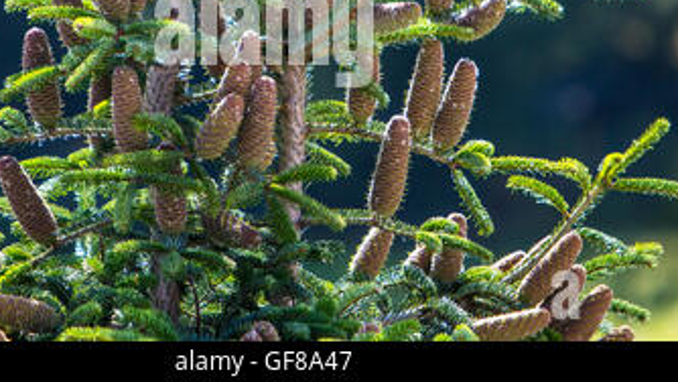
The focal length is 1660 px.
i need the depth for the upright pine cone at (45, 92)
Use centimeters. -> The camera is 213.8 centimeters from the upright pine cone at (45, 92).
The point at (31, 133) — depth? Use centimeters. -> Around 215.3 centimeters.
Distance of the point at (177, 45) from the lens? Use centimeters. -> About 203.1 centimeters from the camera.
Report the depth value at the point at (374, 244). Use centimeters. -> I'd estimate 210.8 centimeters.
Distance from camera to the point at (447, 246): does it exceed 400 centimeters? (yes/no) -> no
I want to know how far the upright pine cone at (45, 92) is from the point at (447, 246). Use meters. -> I'd say 0.549 meters.
